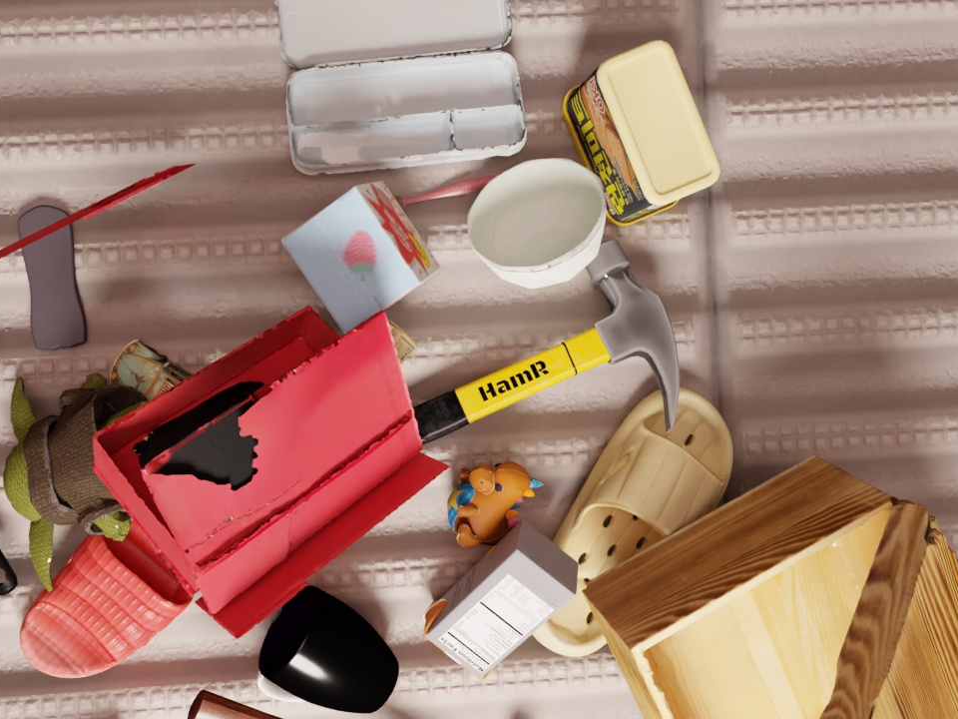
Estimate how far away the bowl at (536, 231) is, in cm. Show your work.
Edge pixels: (467, 223), (605, 223)
Physical span ≈ 11.7 cm
Span in pixels = 605 − 467 = 138 px
Focal length ≈ 920 px
Distance = focal length × physical span / span in pixels = 920 × 11.7 / 138 = 78.0 cm
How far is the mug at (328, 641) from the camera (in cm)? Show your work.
Edge pixels: (258, 663), (398, 663)
Physical span ≈ 12.0 cm
Span in pixels = 398 − 258 = 140 px
Distance = focal length × physical span / span in pixels = 920 × 12.0 / 140 = 78.9 cm
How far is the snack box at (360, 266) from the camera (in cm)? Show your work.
Edge pixels: (310, 285), (409, 218)
Physical span ≈ 9.8 cm
Span in pixels = √((409 − 310)² + (285 − 218)²) = 120 px
Distance = focal length × physical span / span in pixels = 920 × 9.8 / 120 = 75.1 cm
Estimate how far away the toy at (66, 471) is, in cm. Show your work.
Edge pixels: (72, 388), (50, 590)
Physical span ≈ 16.5 cm
Span in pixels = √((72 − 50)² + (590 − 388)²) = 203 px
Distance = focal length × physical span / span in pixels = 920 × 16.5 / 203 = 74.8 cm
